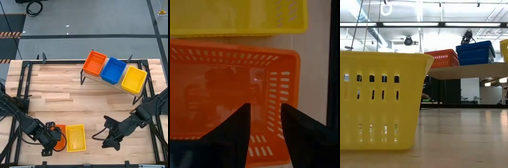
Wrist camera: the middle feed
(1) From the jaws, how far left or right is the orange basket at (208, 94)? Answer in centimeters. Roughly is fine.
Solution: 7 centimeters to the left
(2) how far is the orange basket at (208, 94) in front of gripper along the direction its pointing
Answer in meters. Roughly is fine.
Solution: around 0.07 meters
